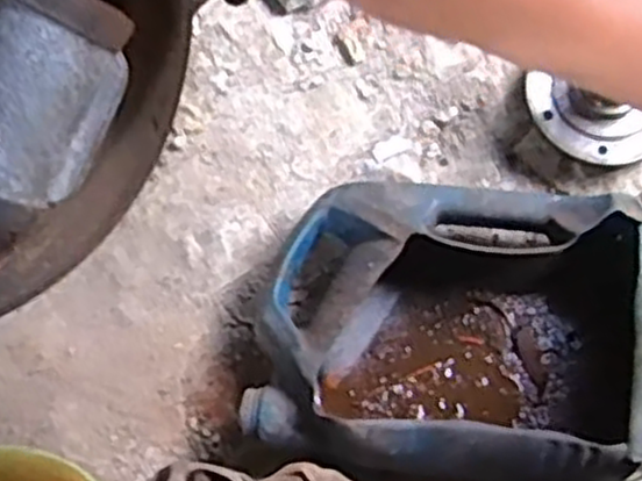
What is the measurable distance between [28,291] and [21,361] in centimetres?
42.5

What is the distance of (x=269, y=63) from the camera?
0.86 metres

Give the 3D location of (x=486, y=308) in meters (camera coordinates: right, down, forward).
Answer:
(0.144, 0.060, 0.761)

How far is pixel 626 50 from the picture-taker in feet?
1.03

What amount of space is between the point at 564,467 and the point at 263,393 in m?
0.24

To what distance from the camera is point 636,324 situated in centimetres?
65.4

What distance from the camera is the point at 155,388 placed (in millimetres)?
761

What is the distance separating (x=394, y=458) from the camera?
665 millimetres

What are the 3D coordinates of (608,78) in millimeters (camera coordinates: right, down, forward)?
(105, -58, 323)

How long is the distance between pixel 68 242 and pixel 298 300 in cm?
41.8

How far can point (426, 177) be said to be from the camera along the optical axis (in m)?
0.81

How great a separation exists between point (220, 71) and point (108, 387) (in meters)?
0.31

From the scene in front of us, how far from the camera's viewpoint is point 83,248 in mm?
375

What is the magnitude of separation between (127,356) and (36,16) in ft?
1.66

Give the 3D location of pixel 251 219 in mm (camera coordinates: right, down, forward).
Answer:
(-60, -17, 809)

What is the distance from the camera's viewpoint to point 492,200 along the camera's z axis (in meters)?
0.73

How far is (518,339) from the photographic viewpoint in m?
0.75
